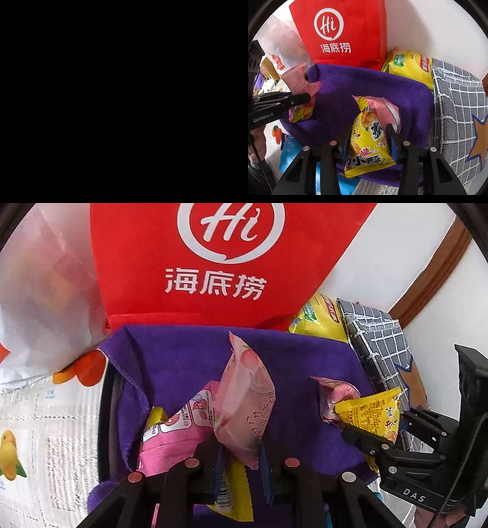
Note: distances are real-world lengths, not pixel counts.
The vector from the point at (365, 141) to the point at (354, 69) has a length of 18.1 cm.
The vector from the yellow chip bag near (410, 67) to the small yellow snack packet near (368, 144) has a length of 19.7 cm.
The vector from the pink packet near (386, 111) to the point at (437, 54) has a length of 26.6 cm.
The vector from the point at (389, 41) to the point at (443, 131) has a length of 27.1 cm.
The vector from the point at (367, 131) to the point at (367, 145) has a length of 1.4 cm.
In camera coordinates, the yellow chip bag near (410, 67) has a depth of 19.9 cm.
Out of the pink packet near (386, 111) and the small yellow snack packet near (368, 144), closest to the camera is the small yellow snack packet.
